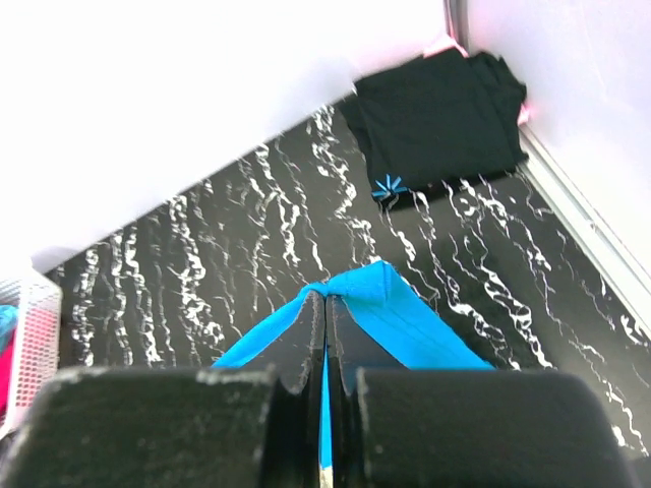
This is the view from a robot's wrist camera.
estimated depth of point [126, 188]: 0.79 m.
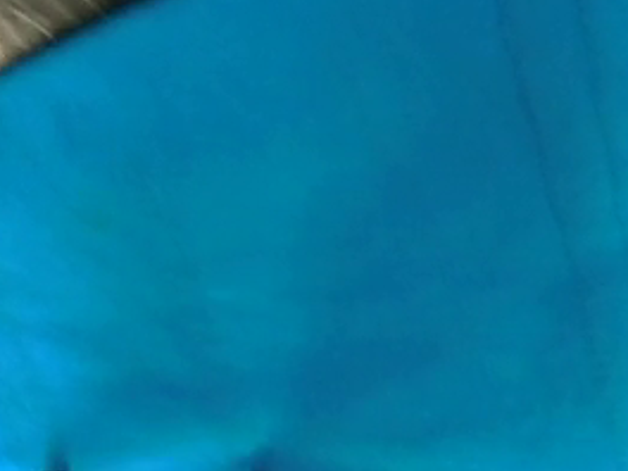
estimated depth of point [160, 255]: 0.13 m.
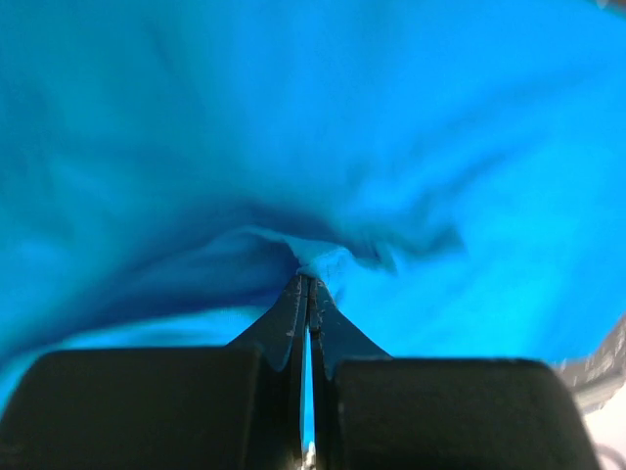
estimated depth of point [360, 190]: 0.18 m.
